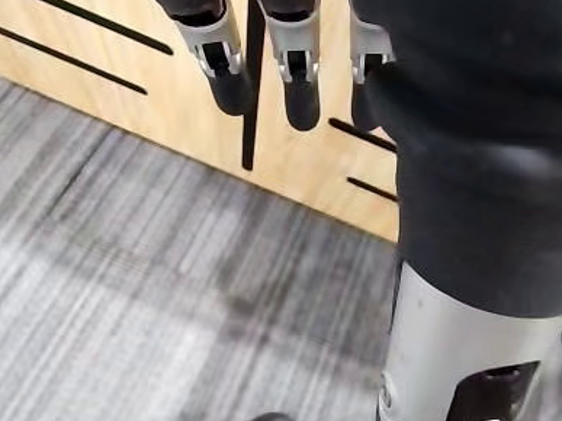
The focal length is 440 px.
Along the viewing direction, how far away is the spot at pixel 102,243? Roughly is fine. around 64 cm
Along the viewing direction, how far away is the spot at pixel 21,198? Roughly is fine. around 65 cm
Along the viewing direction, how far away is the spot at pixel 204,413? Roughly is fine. around 56 cm
